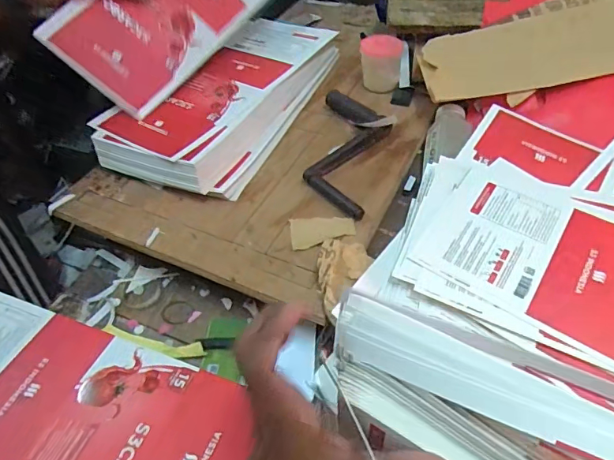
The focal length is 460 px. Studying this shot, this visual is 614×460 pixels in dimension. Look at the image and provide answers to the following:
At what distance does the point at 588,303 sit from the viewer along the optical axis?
430 mm

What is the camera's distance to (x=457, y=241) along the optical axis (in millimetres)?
484

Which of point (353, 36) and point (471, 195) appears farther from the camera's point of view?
point (353, 36)

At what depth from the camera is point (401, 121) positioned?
0.650 metres

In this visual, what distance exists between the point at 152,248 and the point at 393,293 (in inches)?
11.06

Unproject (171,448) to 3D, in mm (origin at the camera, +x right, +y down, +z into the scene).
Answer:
(-111, 179, 397)

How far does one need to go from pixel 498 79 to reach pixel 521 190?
0.193 metres

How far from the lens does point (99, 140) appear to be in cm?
62.1

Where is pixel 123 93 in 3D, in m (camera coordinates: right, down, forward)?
(-0.257, -0.193, 0.635)

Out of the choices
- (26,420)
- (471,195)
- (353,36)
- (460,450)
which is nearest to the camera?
(460,450)

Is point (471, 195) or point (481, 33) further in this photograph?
point (481, 33)

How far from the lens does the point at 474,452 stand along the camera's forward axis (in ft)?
0.830

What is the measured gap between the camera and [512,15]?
0.673m

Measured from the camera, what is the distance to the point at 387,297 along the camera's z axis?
46.6 centimetres

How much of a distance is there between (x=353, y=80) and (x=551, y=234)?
0.411m

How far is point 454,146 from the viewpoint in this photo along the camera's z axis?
1.895 ft

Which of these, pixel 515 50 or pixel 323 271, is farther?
pixel 515 50

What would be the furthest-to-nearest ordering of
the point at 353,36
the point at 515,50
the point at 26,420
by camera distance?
1. the point at 353,36
2. the point at 515,50
3. the point at 26,420

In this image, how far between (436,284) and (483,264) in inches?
2.16

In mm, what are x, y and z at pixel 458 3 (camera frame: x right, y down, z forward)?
(246, -367, 702)

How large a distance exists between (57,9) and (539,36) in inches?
26.67

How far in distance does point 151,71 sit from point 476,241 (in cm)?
50.6

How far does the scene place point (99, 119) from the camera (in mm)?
643
